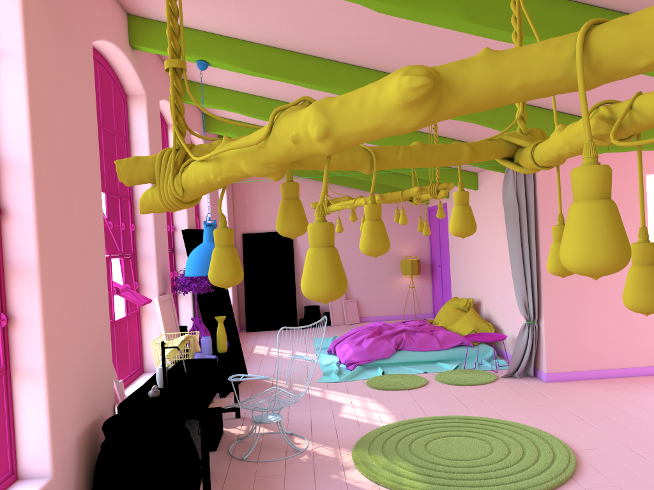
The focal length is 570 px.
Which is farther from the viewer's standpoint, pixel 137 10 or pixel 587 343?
pixel 587 343

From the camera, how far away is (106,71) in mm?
5176

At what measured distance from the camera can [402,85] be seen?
3.04 feet

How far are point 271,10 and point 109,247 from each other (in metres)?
2.35

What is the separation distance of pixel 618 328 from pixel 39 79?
6947mm

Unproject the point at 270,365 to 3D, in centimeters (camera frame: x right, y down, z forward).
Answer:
(-90, 182, 902)

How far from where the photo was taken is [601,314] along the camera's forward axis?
23.6ft

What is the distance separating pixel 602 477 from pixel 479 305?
214 inches

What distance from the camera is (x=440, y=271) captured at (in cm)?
1230

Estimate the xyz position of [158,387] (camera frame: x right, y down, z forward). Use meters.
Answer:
(-1.41, 1.14, 4.73)

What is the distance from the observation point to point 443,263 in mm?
12073

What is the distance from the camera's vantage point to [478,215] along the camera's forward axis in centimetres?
955

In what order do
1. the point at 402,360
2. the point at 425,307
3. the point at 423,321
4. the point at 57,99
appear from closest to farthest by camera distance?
the point at 57,99, the point at 402,360, the point at 423,321, the point at 425,307

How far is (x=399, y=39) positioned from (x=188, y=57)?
201 cm

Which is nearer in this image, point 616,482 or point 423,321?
point 616,482

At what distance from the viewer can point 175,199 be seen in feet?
5.57

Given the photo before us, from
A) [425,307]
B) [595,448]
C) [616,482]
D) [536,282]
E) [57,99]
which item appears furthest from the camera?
[425,307]

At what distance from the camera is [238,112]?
23.8ft

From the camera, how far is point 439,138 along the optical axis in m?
7.39

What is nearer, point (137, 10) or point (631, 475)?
point (631, 475)

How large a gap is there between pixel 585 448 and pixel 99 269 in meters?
4.33

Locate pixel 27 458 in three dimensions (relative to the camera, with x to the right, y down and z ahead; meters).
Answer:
(-1.68, 1.16, 3.19)

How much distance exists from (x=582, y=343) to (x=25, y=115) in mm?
6661
